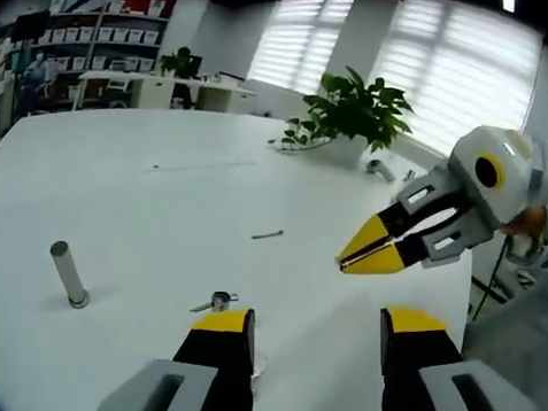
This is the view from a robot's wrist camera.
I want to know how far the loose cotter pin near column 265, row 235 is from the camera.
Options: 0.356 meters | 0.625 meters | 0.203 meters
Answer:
0.356 meters
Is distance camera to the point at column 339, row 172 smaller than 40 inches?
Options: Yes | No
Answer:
Yes
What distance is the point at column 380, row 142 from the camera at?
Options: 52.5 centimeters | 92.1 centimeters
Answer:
92.1 centimeters
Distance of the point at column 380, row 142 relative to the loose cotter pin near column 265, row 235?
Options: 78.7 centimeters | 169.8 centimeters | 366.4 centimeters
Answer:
78.7 centimeters
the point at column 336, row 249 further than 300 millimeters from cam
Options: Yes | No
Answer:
Yes
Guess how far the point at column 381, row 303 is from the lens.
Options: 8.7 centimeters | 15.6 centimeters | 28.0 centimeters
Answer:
28.0 centimeters
